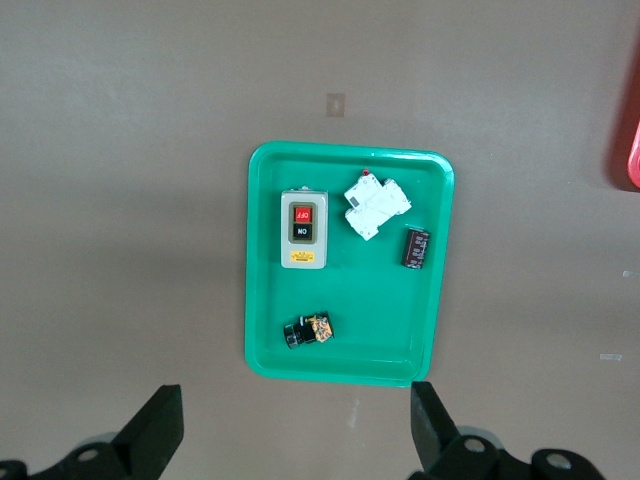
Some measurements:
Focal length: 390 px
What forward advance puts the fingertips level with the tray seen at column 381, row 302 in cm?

37.9 cm

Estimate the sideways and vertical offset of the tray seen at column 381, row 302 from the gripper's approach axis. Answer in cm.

right: 9.2 cm / down: 5.3 cm

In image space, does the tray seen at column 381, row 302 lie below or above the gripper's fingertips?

above

